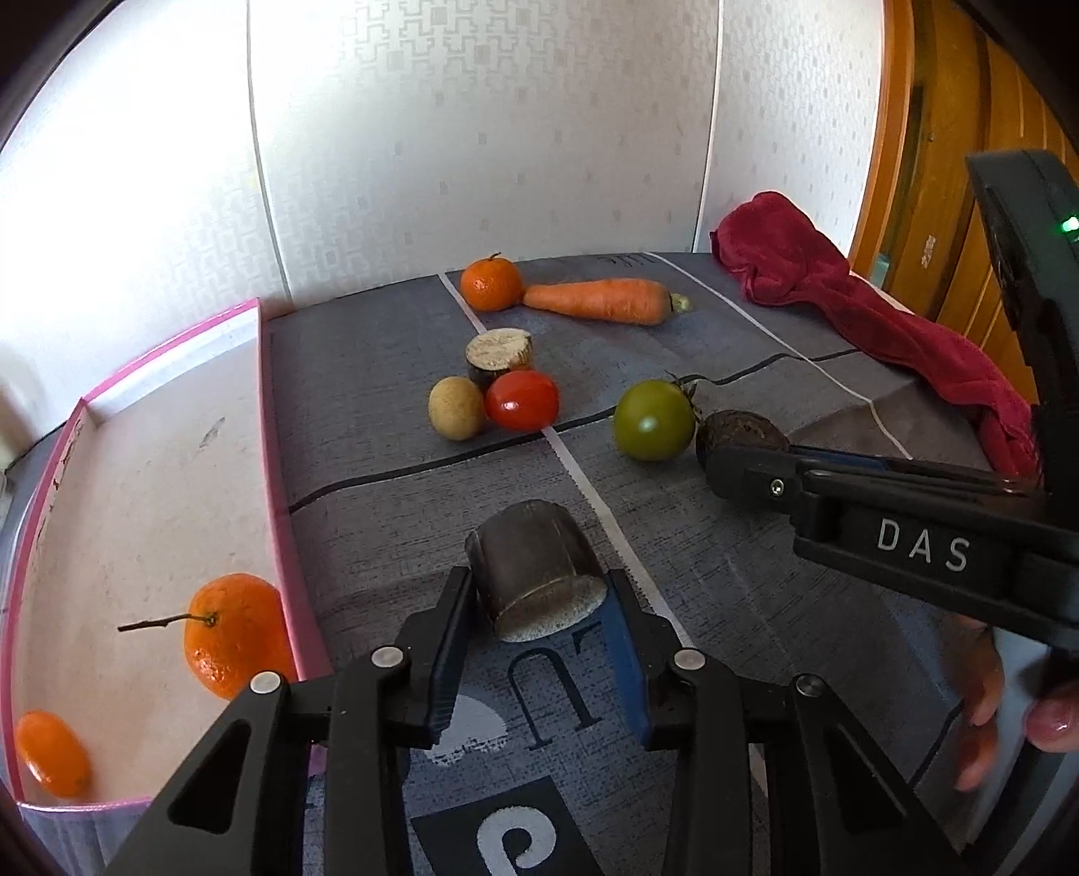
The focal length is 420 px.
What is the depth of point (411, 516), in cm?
14.6
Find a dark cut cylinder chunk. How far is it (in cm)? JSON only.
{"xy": [535, 573], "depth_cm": 9.8}
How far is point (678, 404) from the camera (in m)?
0.151
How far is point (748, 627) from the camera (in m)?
0.118
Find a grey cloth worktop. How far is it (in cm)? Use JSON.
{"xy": [378, 418], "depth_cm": 18.2}
